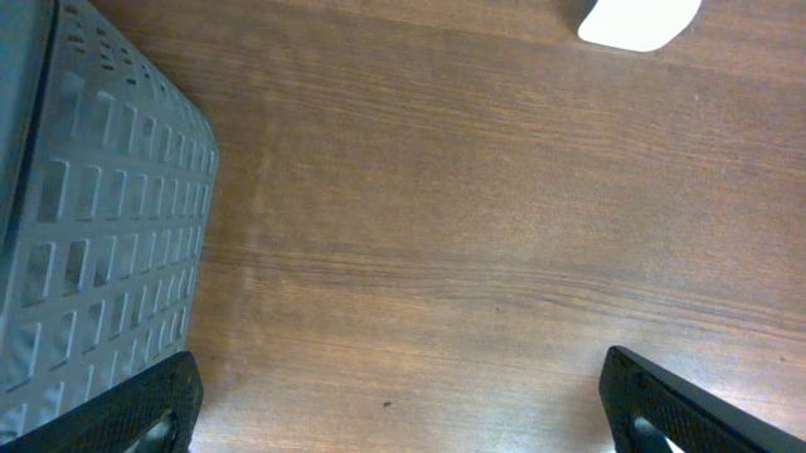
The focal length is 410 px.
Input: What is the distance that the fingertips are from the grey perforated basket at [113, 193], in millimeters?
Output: roughly 210 mm
